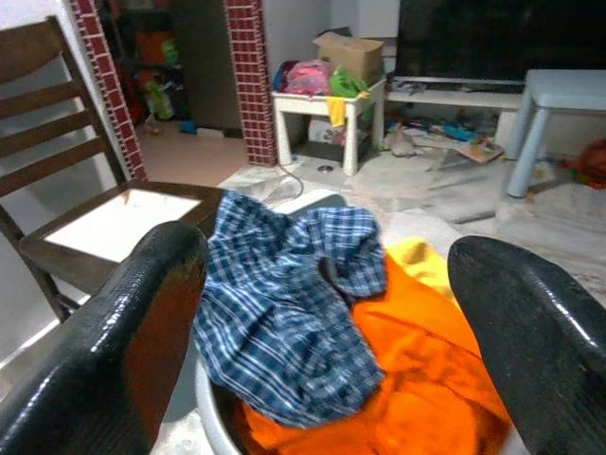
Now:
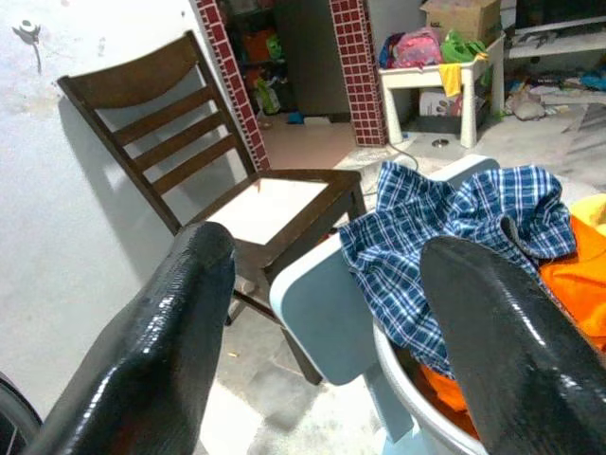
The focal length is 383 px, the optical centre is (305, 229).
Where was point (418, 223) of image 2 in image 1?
[255, 254]
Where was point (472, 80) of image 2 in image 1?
[354, 114]
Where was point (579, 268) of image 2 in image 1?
[386, 306]
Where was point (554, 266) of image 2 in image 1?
[367, 304]
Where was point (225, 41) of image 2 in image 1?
[100, 35]
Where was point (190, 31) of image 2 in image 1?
[54, 17]
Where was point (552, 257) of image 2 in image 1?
[366, 295]
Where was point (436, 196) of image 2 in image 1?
[275, 228]
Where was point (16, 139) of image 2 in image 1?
out of view
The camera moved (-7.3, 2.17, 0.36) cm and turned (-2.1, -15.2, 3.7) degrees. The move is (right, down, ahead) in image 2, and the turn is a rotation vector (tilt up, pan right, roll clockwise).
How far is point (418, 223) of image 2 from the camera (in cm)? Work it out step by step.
Same point in image 1: (255, 254)
Lens distortion: small
Corrected for the turn = (255, 254) rotated by (2.1, 15.2, -3.7) degrees = (358, 240)
Disparity in x = 358 - 418 = -60 px
Pixels from centre = 358 - 305 = 53 px
Depth = (focal length * move right - pixels from centre * move ahead) / disparity = (383 * (-7.3) - 53 * 0.36) / (-60) = (-2795.9 - 19.08) / (-60) = -2814.98 / (-60) = 46.9 cm
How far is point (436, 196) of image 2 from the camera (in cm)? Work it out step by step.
Same point in image 1: (275, 228)
Lens distortion: small
Corrected for the turn = (275, 228) rotated by (2.1, 15.2, -3.7) degrees = (377, 212)
Disparity in x = 377 - 436 = -59 px
Pixels from centre = 377 - 305 = 72 px
Depth = (focal length * move right - pixels from centre * move ahead) / disparity = (383 * (-7.3) - 72 * 0.36) / (-59) = (-2795.9 - 25.92) / (-59) = -2821.82 / (-59) = 47.8 cm
